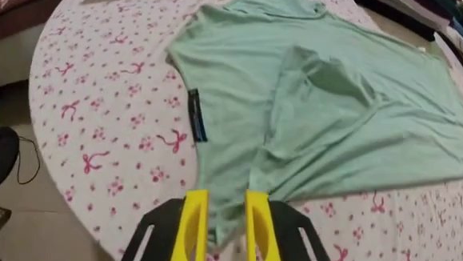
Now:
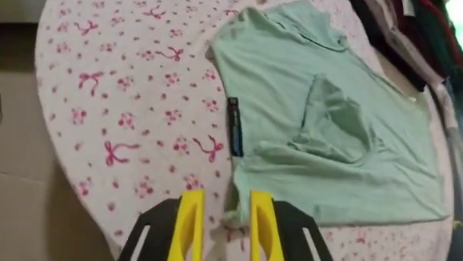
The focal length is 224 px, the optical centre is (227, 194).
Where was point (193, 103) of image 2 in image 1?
[156, 104]
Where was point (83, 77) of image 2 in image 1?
[64, 108]
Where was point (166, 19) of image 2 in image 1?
[129, 41]
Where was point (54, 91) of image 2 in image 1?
[44, 125]
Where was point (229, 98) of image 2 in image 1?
[189, 91]
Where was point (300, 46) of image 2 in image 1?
[267, 24]
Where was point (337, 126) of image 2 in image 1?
[321, 89]
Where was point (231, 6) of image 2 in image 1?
[190, 10]
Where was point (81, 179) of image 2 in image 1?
[66, 189]
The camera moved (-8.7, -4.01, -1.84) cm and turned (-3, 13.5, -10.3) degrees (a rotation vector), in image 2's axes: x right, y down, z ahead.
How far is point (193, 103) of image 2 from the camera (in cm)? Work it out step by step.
In image 1: (156, 104)
Lens distortion: too large to triangulate
Estimated depth ~ 25.3 cm
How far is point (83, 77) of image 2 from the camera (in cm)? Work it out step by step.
In image 1: (64, 108)
Lens distortion: too large to triangulate
Estimated depth ~ 20.4 cm
